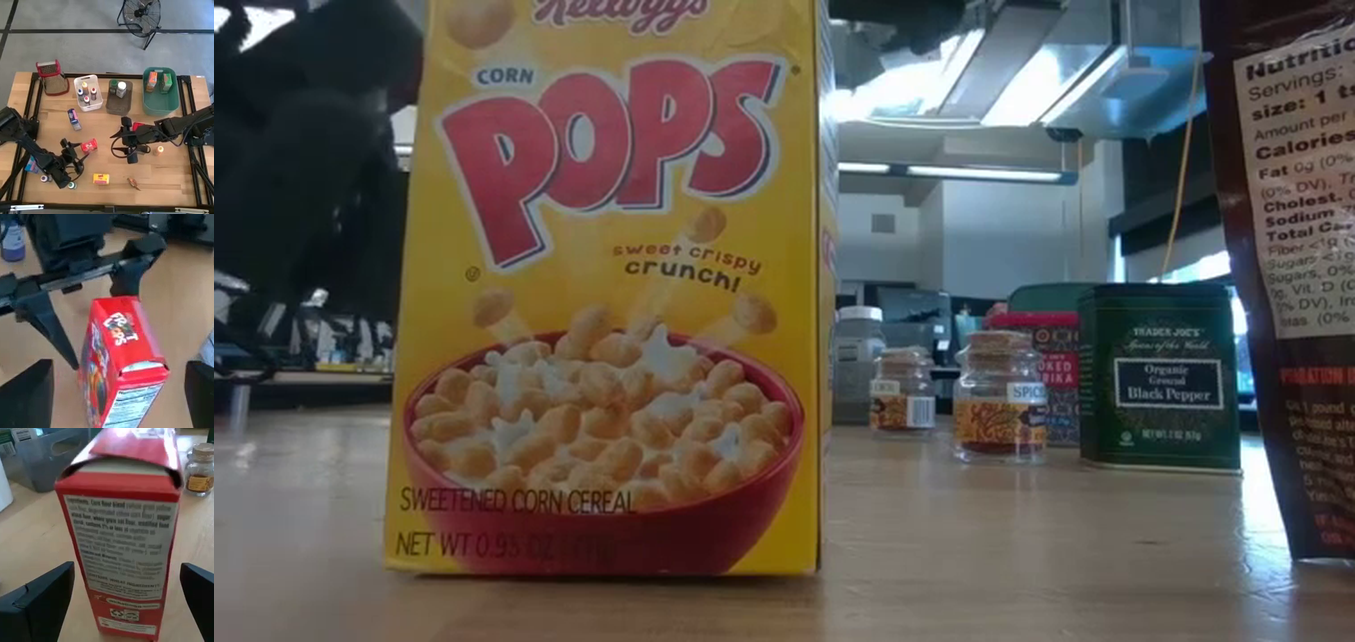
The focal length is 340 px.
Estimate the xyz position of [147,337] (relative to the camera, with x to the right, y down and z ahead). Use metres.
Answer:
(0.029, 0.012, 0.245)

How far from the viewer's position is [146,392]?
256 mm

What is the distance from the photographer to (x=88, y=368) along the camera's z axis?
0.992 feet

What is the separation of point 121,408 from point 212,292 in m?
0.279

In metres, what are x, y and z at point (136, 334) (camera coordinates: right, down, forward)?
(0.021, 0.010, 0.245)

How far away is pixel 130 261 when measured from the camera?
1.075 ft

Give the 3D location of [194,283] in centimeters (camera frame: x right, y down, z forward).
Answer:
(12.5, -5.4, 49.1)

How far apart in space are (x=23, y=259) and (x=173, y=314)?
21.8cm

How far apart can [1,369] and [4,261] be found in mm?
172

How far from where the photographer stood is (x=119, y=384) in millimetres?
232

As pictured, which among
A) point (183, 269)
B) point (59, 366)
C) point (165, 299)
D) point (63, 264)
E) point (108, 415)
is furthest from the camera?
point (183, 269)

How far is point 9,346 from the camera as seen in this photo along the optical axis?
37.1 centimetres

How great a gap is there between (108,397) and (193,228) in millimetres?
377

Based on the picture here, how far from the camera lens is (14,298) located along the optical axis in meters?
0.286

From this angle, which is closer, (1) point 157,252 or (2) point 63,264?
(2) point 63,264

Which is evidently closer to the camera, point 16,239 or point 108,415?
point 108,415

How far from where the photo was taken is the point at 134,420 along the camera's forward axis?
29.5cm

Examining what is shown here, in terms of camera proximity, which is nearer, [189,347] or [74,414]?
[74,414]

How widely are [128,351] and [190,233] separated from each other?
0.354m

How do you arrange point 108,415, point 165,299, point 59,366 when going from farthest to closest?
point 165,299
point 59,366
point 108,415

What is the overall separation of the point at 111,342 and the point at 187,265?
0.316 meters

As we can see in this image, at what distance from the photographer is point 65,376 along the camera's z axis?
36.0 centimetres

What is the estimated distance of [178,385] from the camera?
14.77 inches
